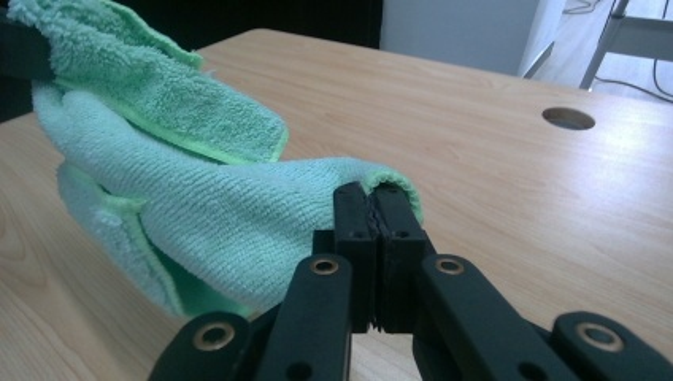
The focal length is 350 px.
shallower of the spot at pixel (19, 243) and the spot at pixel (608, 296): spot at pixel (608, 296)
the spot at pixel (19, 243) ↔ the spot at pixel (359, 103) distance (cm): 34
more distant: the spot at pixel (632, 226) or the spot at pixel (602, 132): spot at pixel (602, 132)
proximity winner the spot at pixel (230, 213) vs the spot at pixel (21, 318): spot at pixel (230, 213)
sensor-to-spot at pixel (359, 103) distance (cm): 41
Euclidean distance the spot at pixel (21, 318) to the spot at pixel (608, 296) (cm): 36
